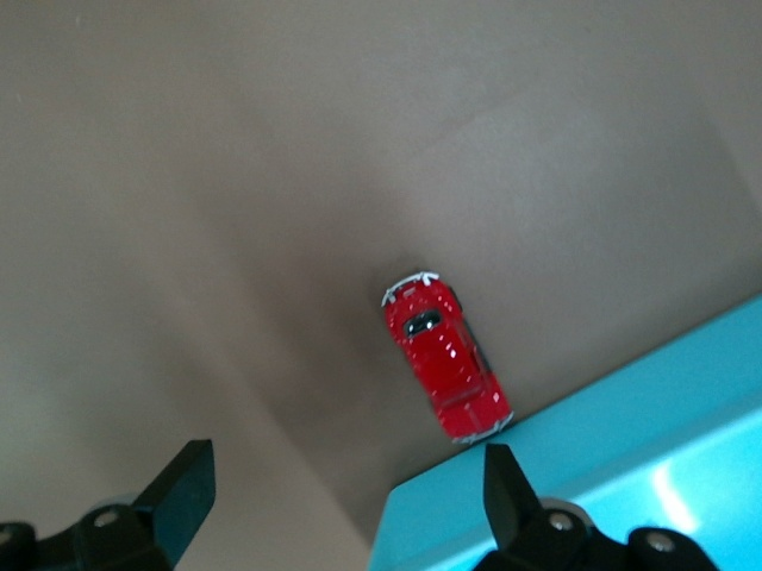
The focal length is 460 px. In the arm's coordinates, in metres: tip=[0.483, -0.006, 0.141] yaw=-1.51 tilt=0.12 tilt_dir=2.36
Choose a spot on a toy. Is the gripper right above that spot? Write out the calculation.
Toy: pixel (426, 324)
Where the gripper would land: (384, 336)
Offset right in the picture ≈ 0.027 m
Offset up in the picture ≈ 0.015 m
Picture right, in the arm's axes = (cos(yaw), sin(yaw)) = (cos(-1.51), sin(-1.51)) = (0.061, -0.998)
Picture up, in the arm's axes = (-sin(yaw), cos(yaw)) = (0.998, 0.061)
Move = offset right × picture right + offset up × picture up = 0.027 × (0.061, -0.998) + 0.015 × (0.998, 0.061) = (0.017, -0.026) m
Goal = tip + move = (0.483, -0.006) + (0.017, -0.026) = (0.500, -0.032) m
Length of the move = √(0.017² + (-0.026)²) = 0.031 m
Lined up (within 0.02 m)? 0.031 ≥ 0.02, so no
